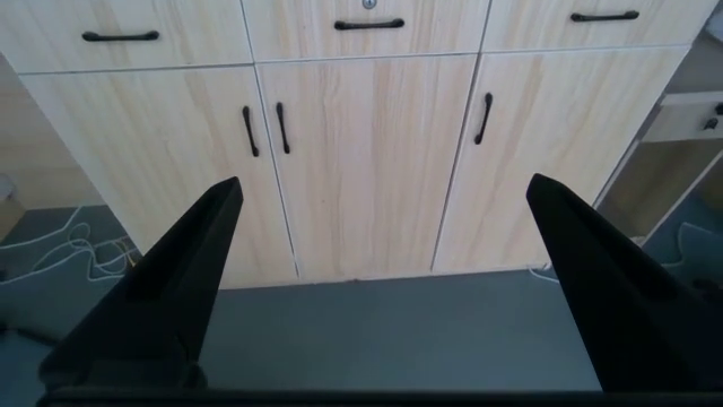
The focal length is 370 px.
<question>From the camera's viewpoint, is point (549,226) closer in than point (111,32)?
Options: No | Yes</question>
<answer>Yes</answer>
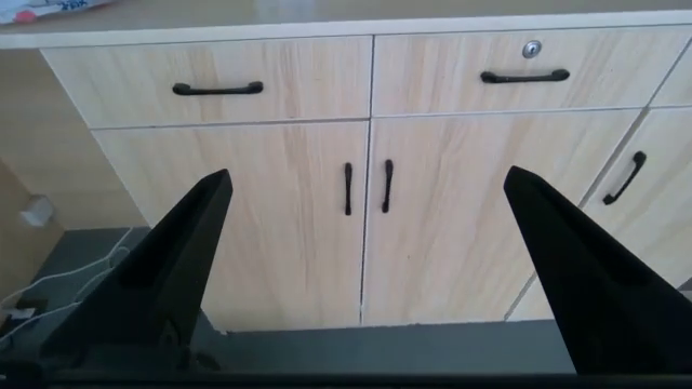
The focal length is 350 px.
<question>From the camera's viewpoint, is point (341,349) closer in than point (209,219)?
Options: Yes | No</question>
<answer>No</answer>
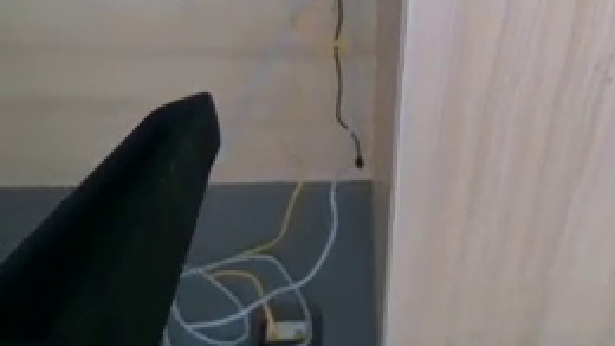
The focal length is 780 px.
<question>From the camera's viewpoint, is point (438,292) closer in than point (216,3)?
Options: No | Yes</question>
<answer>Yes</answer>
